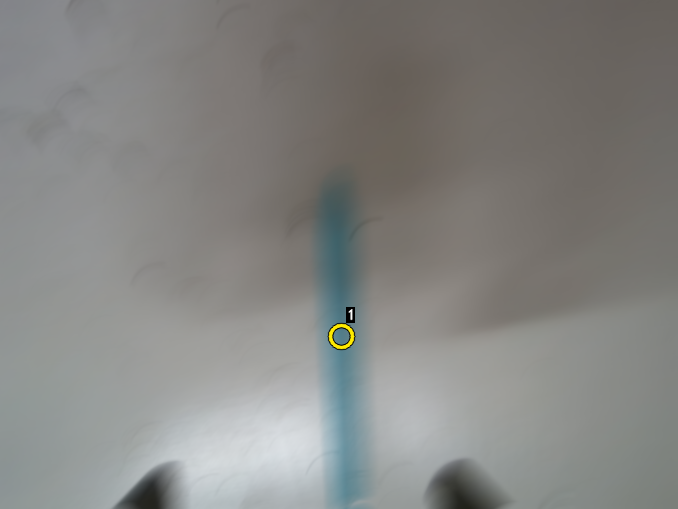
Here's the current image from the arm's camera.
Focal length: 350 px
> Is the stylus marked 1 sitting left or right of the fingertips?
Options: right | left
right
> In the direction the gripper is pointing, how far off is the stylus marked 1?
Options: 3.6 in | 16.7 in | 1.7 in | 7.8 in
1.7 in
